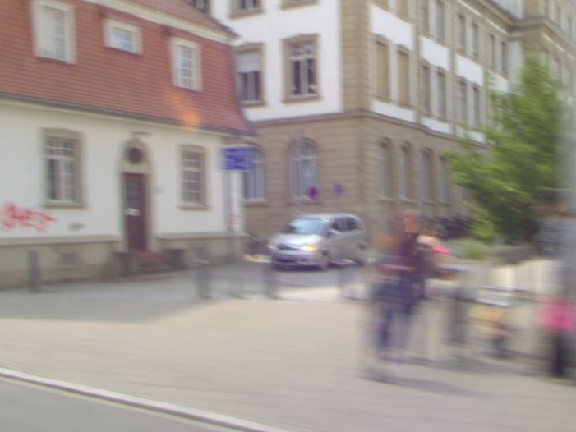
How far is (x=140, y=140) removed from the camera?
2374 centimetres

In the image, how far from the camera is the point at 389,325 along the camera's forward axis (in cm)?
789

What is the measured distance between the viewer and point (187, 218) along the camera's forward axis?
25599 mm

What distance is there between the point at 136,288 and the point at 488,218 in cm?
1459

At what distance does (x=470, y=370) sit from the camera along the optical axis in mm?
8004

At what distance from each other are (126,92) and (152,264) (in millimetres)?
4781

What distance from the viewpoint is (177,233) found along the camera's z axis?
81.7ft

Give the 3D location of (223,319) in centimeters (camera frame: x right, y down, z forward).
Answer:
(-97, 152, 1232)

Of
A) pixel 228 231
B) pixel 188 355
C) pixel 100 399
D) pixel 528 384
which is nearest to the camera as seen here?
pixel 528 384

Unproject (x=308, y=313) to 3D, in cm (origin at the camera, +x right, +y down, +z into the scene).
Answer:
(32, 144, 1235)

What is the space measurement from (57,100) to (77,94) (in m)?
1.24

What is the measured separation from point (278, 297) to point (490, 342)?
6.29m

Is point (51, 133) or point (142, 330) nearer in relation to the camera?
point (142, 330)

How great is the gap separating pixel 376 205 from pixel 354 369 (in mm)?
29648

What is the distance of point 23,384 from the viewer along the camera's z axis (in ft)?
28.5

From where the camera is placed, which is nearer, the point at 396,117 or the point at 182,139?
the point at 182,139

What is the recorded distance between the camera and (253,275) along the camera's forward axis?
21.2 metres

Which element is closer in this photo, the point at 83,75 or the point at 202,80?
the point at 83,75

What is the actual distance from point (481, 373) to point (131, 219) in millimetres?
17107

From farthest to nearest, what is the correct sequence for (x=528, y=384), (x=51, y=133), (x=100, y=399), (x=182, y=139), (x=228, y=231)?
(x=228, y=231) → (x=182, y=139) → (x=51, y=133) → (x=100, y=399) → (x=528, y=384)

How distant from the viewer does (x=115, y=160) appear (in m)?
22.9

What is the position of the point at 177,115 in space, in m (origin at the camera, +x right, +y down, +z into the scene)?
(-3.32, -2.92, 24.61)

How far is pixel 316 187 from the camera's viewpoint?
35.7m
